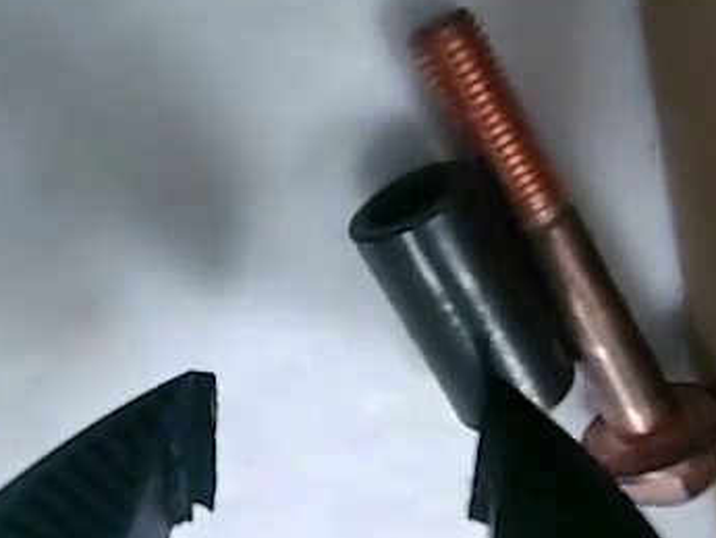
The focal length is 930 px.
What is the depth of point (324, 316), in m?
0.140
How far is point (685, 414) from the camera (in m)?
0.141
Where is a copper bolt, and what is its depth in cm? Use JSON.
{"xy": [656, 433], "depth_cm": 14.0}
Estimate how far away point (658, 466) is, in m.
0.137
